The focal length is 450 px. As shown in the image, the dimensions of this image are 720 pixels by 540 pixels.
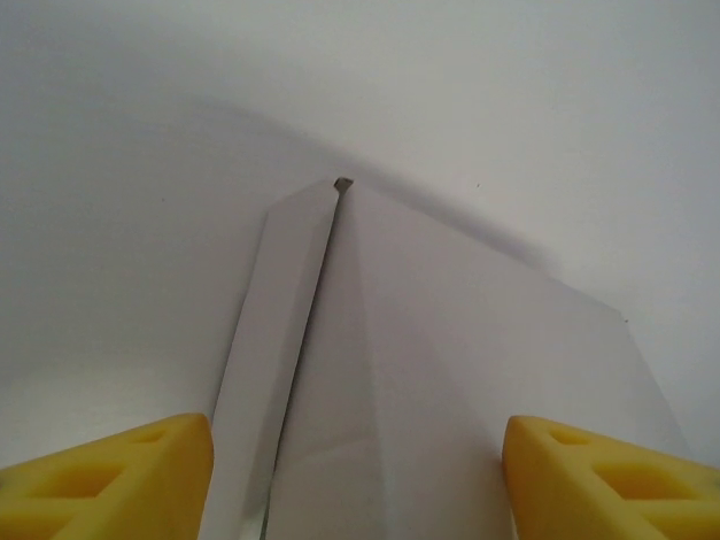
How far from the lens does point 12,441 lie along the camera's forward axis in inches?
4.23

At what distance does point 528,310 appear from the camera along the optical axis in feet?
0.505

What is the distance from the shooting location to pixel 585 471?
6.8 centimetres

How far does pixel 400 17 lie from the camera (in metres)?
0.180

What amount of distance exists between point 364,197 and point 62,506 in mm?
94

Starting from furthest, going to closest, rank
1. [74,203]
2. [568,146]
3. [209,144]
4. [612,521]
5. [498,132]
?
[568,146] > [498,132] > [209,144] > [74,203] > [612,521]

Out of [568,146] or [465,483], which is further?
[568,146]

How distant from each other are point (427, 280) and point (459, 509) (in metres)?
0.057

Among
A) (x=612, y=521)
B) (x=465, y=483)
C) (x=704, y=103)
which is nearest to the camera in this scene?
(x=612, y=521)

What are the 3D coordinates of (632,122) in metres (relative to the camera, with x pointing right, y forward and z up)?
(0.183, 0.302, 0.099)

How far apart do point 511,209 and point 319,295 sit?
0.471 ft

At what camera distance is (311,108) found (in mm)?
156

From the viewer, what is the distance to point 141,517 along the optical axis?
0.215 ft

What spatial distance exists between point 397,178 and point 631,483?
5.15 inches

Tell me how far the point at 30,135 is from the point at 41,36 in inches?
0.99

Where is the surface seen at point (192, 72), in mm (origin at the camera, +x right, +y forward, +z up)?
(-50, 132, 58)

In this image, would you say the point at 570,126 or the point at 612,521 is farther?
the point at 570,126

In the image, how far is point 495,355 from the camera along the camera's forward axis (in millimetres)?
124

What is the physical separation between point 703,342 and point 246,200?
414 millimetres

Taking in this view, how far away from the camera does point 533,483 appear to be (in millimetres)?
79

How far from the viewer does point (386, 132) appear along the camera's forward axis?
17.6 centimetres

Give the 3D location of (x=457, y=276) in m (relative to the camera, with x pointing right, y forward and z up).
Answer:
(0.029, 0.135, -0.002)

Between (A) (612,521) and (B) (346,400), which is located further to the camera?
(B) (346,400)
